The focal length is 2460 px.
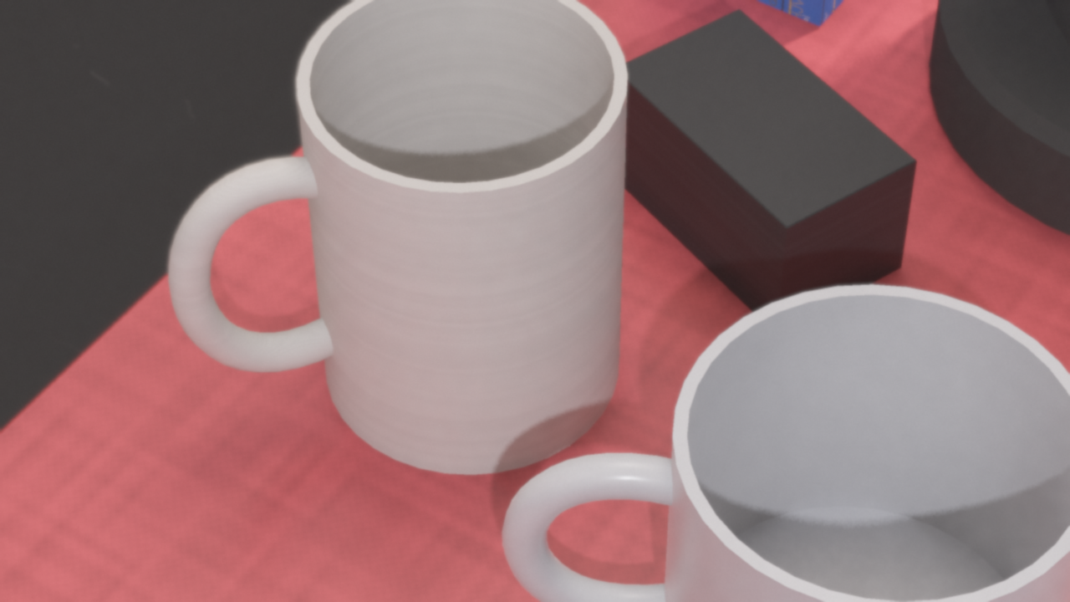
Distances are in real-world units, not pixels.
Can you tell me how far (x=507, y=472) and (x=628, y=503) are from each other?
3.2 centimetres

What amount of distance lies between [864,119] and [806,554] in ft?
0.402

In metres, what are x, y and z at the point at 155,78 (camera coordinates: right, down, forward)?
(-0.324, -0.190, 2.098)

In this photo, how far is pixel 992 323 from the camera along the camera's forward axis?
54.1 cm

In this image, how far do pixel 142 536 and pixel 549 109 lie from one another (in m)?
0.146

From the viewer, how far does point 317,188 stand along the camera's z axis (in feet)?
1.874

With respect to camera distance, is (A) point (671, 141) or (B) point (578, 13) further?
(A) point (671, 141)

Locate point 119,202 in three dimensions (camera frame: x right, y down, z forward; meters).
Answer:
(-0.337, -0.080, 1.994)

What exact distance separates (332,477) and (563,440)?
59 mm

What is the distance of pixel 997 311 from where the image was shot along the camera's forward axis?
0.653 metres

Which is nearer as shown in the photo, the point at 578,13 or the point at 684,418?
the point at 684,418

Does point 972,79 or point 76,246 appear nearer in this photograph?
point 972,79

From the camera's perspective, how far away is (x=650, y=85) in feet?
2.147

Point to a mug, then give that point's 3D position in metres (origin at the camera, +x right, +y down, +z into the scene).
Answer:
(841, 463), at (0.074, 0.039, 0.590)

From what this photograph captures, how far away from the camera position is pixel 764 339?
54.8cm

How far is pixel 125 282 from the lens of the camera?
6.342 ft

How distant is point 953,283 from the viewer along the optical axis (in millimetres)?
660

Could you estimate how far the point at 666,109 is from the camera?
0.648 metres
